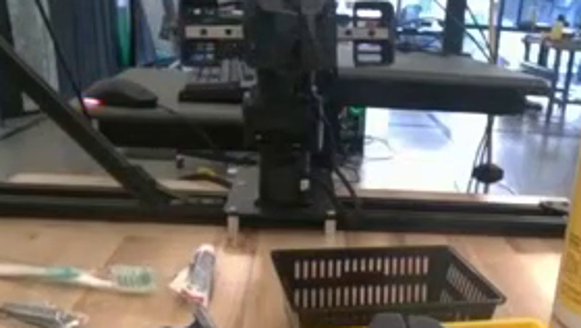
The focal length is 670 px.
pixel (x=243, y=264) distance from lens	26 inches
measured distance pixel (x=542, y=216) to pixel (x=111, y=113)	26 inches
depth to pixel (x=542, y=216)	31 inches
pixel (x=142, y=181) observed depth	30 inches
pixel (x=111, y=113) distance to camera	43 inches
